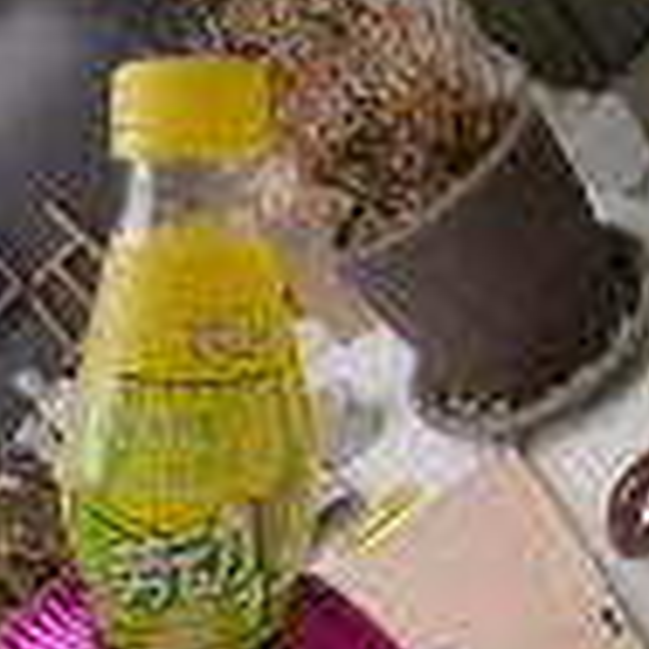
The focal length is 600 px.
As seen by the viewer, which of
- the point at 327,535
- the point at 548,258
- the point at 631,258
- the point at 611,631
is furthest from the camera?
the point at 327,535

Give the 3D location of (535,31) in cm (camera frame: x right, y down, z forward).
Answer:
(119.5, -152.4, 279.6)

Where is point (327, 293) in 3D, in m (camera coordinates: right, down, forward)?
(0.006, -0.044, 0.847)

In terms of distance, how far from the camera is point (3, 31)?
82.15 inches

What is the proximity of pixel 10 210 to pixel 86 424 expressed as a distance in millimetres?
2600

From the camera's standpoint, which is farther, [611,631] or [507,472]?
[507,472]

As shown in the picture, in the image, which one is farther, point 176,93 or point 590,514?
point 590,514

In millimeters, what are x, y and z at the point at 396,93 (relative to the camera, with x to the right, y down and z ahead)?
(64, -181, 453)

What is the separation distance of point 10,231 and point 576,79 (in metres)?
2.978

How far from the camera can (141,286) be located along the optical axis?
0.093 metres

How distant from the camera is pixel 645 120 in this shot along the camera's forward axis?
2386 mm

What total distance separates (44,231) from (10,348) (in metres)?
0.577

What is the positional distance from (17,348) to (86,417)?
272.6 centimetres

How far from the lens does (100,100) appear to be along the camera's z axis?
2.261m

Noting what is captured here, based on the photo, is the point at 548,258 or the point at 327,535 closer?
the point at 548,258

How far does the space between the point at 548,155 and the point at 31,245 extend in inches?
94.69

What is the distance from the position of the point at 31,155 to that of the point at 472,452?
2.349 m

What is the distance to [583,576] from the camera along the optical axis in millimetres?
323

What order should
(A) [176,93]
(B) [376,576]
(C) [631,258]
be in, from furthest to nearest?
1. (C) [631,258]
2. (B) [376,576]
3. (A) [176,93]

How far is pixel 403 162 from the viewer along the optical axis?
466 millimetres

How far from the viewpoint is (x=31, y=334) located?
247.1 cm

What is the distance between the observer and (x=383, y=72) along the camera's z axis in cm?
46.2

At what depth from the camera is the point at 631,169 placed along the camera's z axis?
201.9 centimetres
